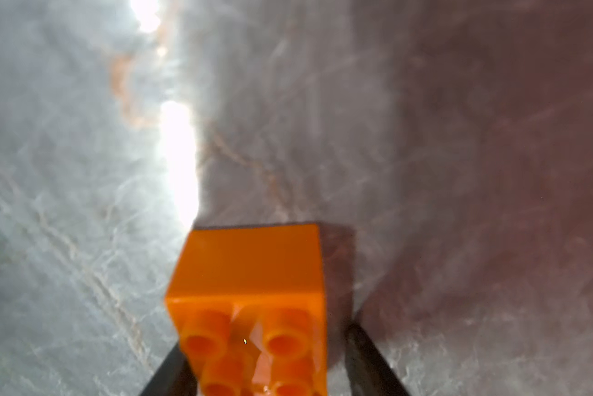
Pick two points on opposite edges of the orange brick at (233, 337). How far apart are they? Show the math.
Actual span ≈ 3.0 cm
Endpoints: (179, 339), (325, 335)
Span in the image = √((325 − 179)² + (339 − 335)²) = 146 px
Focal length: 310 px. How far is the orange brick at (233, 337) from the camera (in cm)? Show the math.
Depth = focal length × actual span ÷ span in the image = 310 × 3.0 ÷ 146 = 6.4 cm
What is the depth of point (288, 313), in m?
0.061
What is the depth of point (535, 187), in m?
0.066
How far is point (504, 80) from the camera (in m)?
0.056
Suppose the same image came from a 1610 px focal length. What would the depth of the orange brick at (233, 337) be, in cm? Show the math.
Depth = focal length × actual span ÷ span in the image = 1610 × 3.0 ÷ 146 = 33.1 cm
